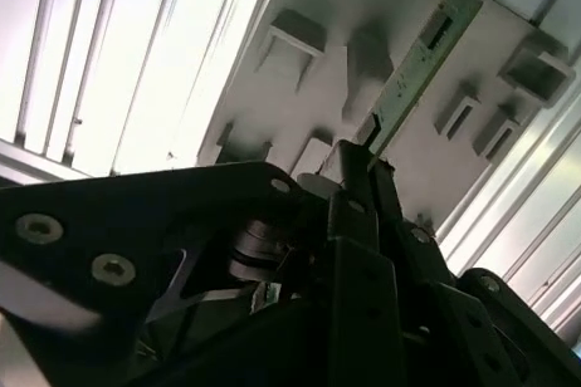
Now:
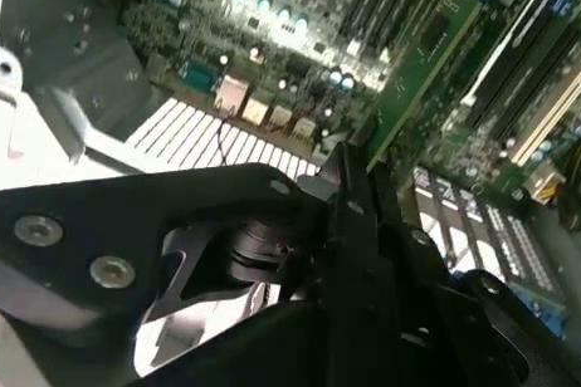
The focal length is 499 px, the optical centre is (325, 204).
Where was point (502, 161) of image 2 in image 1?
out of view
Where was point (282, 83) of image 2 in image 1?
out of view
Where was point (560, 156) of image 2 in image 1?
out of view
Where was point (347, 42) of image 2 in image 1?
out of view
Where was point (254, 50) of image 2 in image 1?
out of view
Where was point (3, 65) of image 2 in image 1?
out of view
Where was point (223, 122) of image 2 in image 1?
out of view
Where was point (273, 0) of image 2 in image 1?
out of view
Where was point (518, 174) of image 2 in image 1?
out of view
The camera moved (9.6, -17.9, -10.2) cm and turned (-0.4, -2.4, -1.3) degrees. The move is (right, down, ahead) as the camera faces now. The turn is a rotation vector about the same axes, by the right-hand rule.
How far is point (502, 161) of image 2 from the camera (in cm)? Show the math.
In image 1: out of view, so can't triangulate
Depth by eye: about 36.8 cm
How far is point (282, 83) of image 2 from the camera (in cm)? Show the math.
In image 1: out of view, so can't triangulate
Depth by eye: about 33.8 cm
